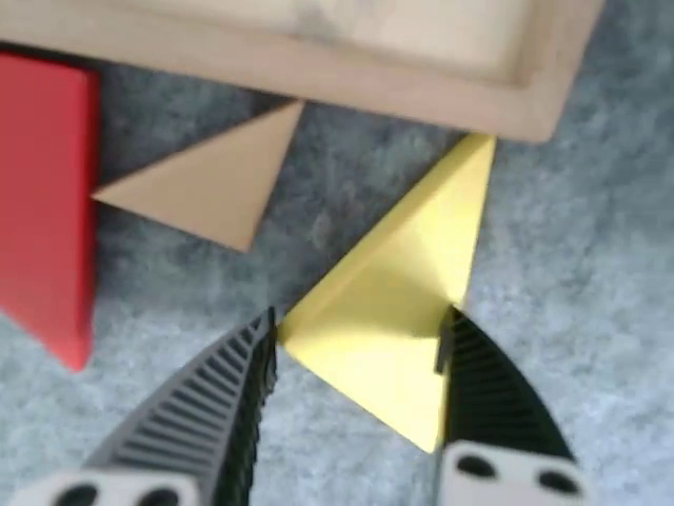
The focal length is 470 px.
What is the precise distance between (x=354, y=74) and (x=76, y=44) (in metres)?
0.057

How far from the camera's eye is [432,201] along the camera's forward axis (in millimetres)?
118

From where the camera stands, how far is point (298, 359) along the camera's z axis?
0.133 meters

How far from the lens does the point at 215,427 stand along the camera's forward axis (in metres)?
0.087

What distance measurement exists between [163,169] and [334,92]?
0.042 meters

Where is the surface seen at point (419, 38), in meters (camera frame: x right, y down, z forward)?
(0.018, -0.047, 0.103)

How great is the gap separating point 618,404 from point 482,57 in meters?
0.127

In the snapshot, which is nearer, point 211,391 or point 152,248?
point 211,391

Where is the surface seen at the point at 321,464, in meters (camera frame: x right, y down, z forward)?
(-0.005, 0.068, 0.158)

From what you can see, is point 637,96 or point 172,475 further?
point 637,96

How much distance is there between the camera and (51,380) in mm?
132

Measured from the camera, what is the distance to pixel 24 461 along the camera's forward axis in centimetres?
14.3

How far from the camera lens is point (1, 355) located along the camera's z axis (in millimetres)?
127

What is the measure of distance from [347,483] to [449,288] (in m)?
0.081

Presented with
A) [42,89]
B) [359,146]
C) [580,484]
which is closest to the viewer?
[580,484]

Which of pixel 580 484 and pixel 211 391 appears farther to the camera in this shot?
pixel 211 391

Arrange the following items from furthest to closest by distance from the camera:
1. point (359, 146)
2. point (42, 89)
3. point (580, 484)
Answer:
point (359, 146) → point (42, 89) → point (580, 484)

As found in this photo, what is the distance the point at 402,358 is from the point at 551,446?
0.060 m

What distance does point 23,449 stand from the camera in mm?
142

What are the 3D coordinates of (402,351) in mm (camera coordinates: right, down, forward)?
(19, 27, 138)

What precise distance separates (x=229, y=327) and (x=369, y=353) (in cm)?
4.0

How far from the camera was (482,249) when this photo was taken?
13.1 centimetres

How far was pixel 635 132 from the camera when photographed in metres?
0.121
